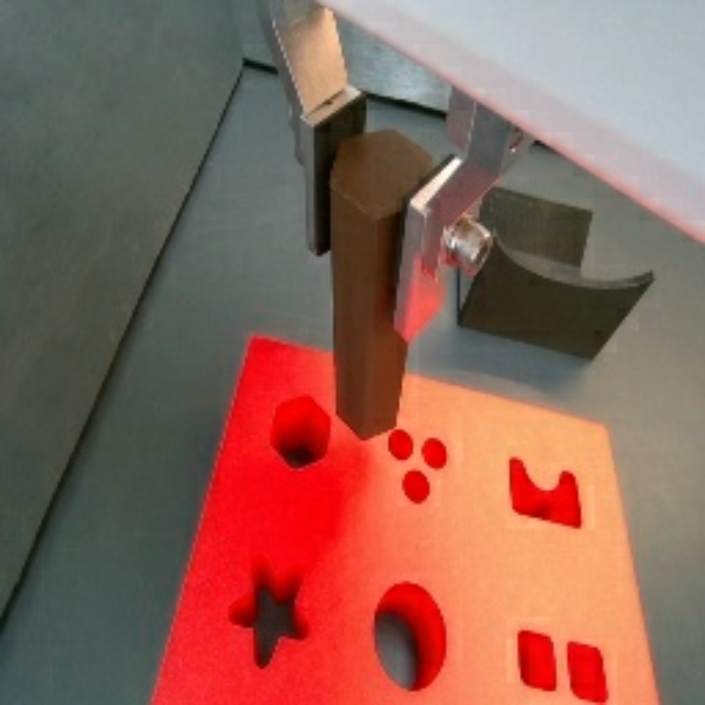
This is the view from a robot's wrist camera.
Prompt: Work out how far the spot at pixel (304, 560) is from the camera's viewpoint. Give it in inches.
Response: ~8 in

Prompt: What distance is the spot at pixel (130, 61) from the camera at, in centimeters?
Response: ~33 cm

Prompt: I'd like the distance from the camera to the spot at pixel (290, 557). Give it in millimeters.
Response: ~213 mm

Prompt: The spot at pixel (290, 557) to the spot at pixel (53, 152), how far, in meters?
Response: ~0.24 m

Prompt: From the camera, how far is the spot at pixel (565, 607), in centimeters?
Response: ~22 cm

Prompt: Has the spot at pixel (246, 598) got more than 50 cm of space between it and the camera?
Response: no

